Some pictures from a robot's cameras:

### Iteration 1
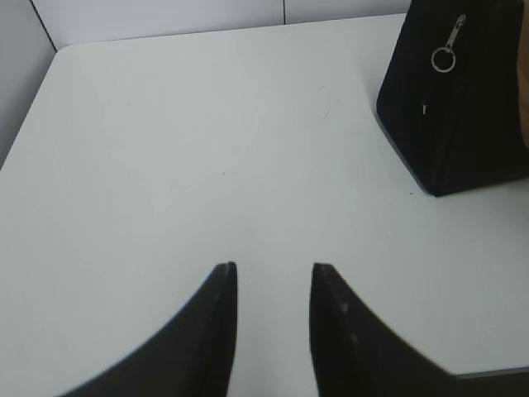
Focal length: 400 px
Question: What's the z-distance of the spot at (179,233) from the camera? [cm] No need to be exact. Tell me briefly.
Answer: Depth: 39 cm.


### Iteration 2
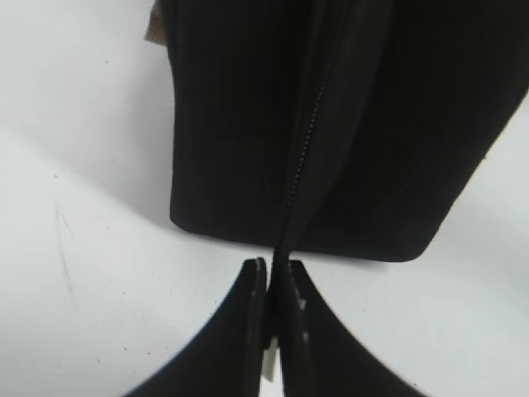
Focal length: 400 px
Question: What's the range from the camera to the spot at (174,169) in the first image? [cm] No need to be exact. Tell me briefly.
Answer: Its depth is about 45 cm.


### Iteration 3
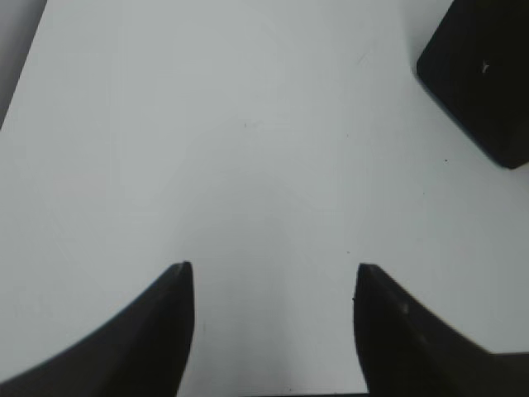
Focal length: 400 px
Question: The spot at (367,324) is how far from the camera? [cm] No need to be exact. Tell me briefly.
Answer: I'd say 11 cm.

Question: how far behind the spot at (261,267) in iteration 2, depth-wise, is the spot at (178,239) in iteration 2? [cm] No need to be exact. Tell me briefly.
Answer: 8 cm behind.

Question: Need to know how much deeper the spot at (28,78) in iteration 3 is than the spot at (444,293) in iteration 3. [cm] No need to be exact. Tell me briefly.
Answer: 15 cm farther.


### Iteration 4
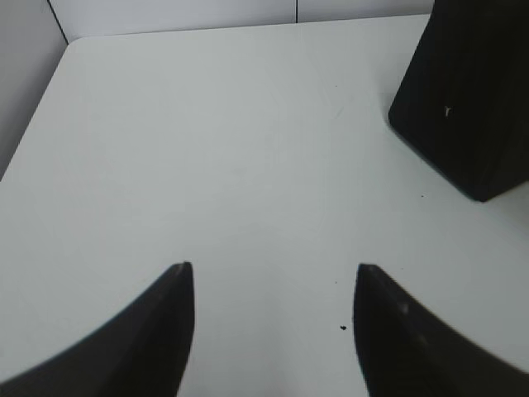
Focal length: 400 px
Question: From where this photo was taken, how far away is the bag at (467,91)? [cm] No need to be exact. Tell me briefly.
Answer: Roughly 36 cm from the viewpoint.

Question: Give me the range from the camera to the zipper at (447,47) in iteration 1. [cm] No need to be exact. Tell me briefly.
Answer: The depth is 35 cm.

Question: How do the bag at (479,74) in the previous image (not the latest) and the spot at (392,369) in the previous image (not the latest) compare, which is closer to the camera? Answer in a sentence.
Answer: The spot at (392,369) in the previous image (not the latest) sits closer.

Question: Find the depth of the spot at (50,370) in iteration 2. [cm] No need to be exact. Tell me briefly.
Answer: Somewhere near 16 cm.

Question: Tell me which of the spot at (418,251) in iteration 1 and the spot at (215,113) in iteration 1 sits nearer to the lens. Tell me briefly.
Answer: the spot at (418,251) in iteration 1

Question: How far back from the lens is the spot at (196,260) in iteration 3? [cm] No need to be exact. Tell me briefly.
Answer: 35 cm.

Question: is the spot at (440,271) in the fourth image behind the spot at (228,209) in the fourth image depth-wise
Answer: no

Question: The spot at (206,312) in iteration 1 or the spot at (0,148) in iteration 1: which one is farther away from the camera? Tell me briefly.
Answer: the spot at (0,148) in iteration 1

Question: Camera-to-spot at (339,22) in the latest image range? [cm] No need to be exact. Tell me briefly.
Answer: About 67 cm from the camera.

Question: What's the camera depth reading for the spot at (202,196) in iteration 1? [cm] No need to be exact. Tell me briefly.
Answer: Somewhere near 42 cm.

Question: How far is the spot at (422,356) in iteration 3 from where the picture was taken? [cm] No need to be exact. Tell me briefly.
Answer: Depth: 7 cm.

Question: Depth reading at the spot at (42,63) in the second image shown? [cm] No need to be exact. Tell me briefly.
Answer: 21 cm, roughly.

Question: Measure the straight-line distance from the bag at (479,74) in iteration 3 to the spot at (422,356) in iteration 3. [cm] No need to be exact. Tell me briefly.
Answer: It comes to 35 cm.

